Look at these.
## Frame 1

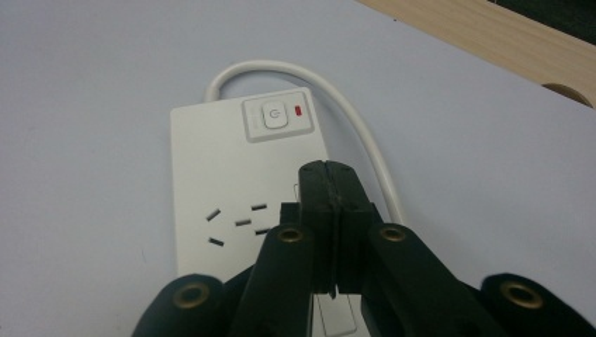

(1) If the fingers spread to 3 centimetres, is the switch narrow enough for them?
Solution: yes
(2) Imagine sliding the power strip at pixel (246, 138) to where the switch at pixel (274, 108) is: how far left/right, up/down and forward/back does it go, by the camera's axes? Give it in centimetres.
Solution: right: 1.5, then up: 1.7, then forward: 0.4
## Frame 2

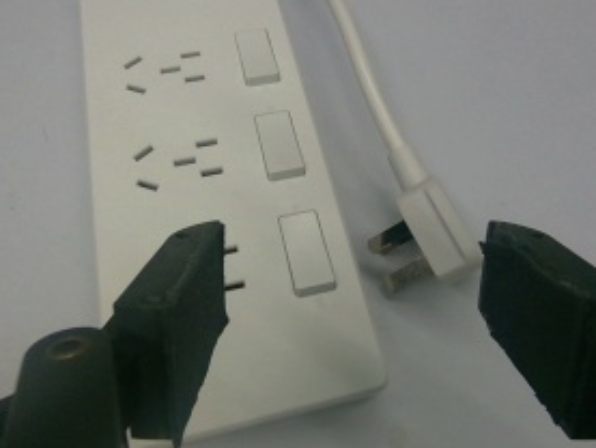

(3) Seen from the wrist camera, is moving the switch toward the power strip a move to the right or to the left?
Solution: left
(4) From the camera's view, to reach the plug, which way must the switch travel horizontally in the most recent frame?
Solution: right
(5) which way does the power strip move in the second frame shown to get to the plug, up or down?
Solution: down
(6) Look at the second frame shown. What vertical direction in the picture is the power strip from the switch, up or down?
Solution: up
